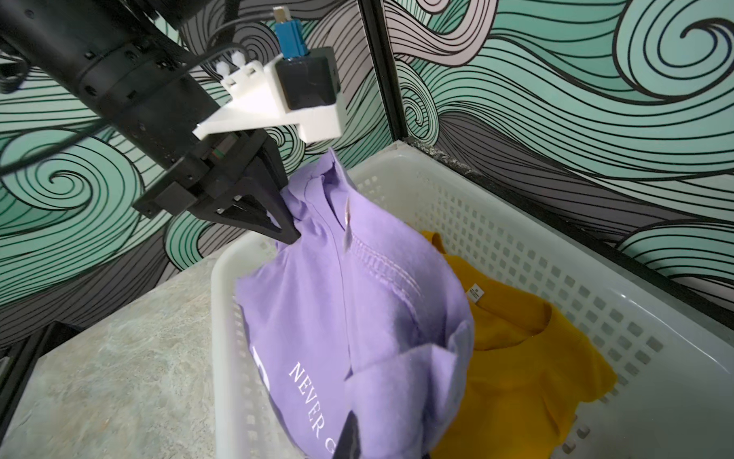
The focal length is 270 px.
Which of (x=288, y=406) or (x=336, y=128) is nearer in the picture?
(x=336, y=128)

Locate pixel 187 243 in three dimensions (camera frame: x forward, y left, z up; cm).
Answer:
(51.8, 33.5, -2.4)

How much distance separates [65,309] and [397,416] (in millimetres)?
686

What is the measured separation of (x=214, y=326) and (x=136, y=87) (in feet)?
0.559

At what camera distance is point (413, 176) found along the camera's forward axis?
40.7 cm

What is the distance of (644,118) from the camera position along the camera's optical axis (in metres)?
0.232

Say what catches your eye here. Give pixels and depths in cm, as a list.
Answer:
- mustard t-shirt (527,360): 24.8 cm

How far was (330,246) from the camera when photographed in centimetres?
21.0

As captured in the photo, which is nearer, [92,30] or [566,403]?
[92,30]

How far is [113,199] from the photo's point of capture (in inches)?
17.29

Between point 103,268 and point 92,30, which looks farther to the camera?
point 103,268

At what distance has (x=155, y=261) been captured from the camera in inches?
20.12

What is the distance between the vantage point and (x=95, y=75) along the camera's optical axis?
15.3 centimetres

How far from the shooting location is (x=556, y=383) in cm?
22.9

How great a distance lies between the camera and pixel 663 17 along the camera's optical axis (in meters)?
0.194

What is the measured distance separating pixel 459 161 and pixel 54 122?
23.61 inches

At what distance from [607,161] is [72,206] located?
2.353ft

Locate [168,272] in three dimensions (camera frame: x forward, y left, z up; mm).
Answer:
(531, 378, -77)
